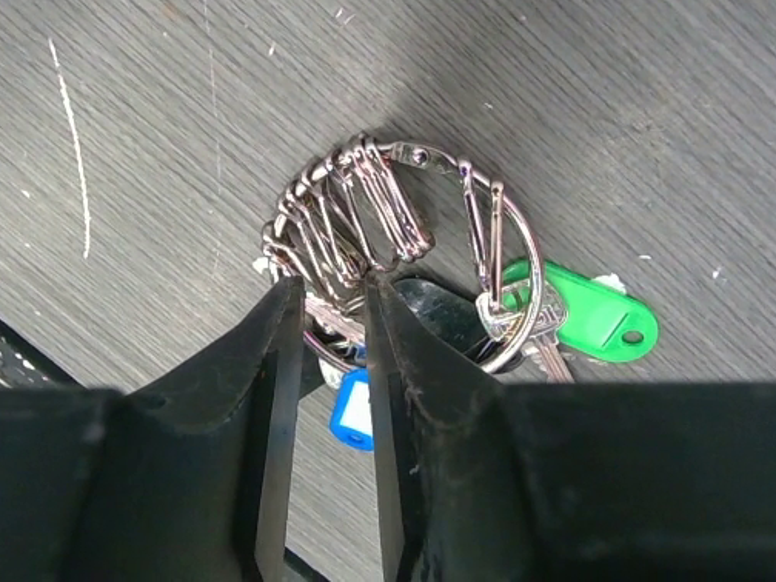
From the camera's perspective, should a hand pushing the green tag at pixel <612, 327> sideways toward the gripper start on its right or left side?
Answer: Right.
If the arm reached for the image centre instead of the green tag at pixel <612, 327>, which way would it be off from the green tag at pixel <612, 327>, left or right?
Answer: Left.
